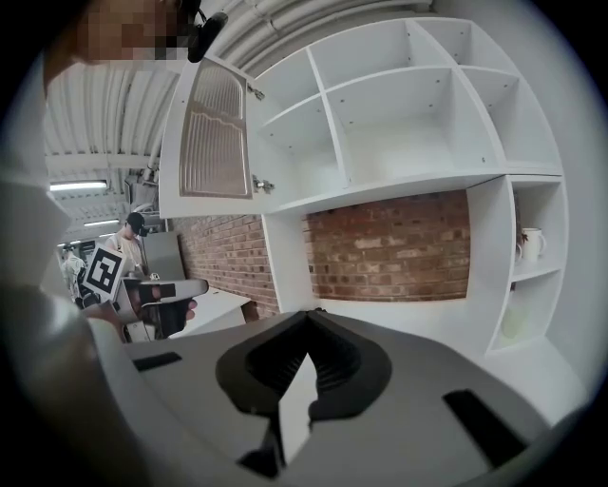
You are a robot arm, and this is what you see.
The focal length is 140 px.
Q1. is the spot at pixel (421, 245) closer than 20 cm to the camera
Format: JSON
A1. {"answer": false}

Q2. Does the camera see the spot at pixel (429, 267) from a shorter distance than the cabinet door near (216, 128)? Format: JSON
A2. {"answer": false}

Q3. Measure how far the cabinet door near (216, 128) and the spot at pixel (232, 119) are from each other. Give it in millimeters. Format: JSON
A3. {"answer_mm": 88}

